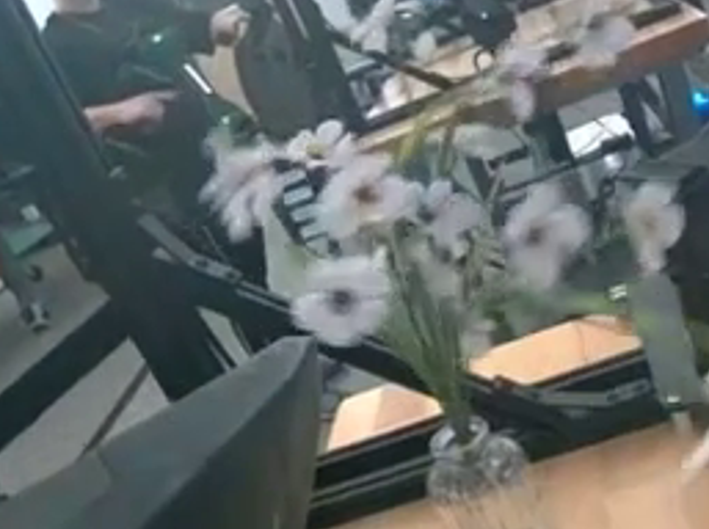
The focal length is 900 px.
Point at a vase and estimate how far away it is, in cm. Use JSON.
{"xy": [486, 500], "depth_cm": 52.3}
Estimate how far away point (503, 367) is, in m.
0.76
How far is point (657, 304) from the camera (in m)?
0.59
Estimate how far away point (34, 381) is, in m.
0.68
